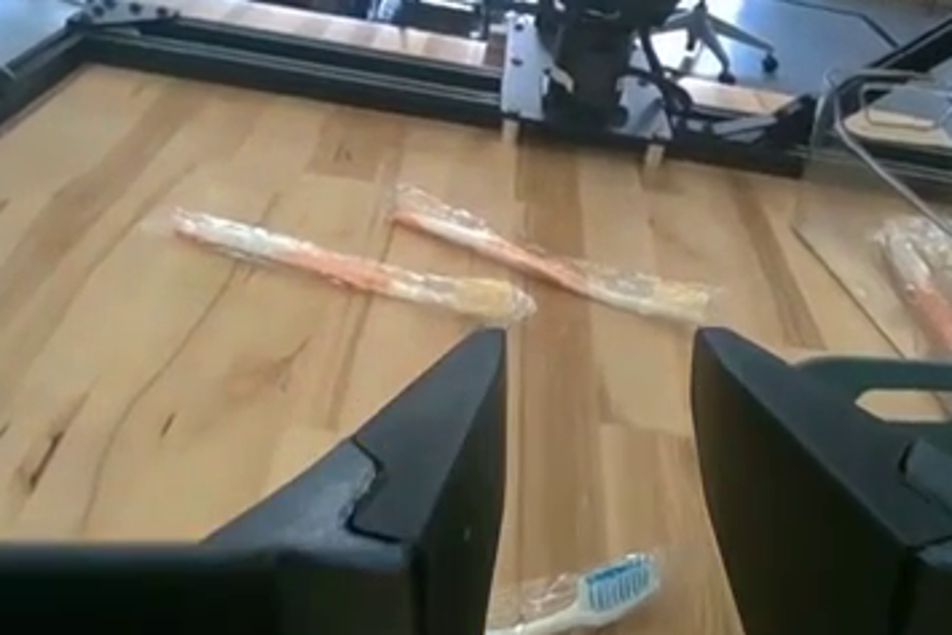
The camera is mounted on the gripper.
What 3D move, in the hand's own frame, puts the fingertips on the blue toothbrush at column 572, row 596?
0.3 cm to the right / 17.9 cm down / 14.3 cm forward

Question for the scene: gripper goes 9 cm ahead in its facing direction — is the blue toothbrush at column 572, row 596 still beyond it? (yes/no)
yes

